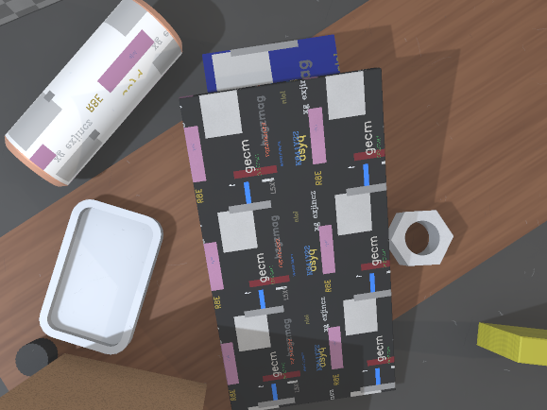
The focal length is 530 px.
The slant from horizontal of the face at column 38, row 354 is 0°.
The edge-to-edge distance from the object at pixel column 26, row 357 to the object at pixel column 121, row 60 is 0.11 meters.
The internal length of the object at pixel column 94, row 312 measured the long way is 0.09 meters.
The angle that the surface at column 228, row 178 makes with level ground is 21°.
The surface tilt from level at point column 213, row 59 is 0°.
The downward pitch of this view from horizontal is 84°.
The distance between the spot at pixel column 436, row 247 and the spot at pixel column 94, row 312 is 0.25 meters.
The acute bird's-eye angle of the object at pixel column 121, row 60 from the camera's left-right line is 50°.
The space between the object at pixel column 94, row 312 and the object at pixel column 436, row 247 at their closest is 0.16 meters.
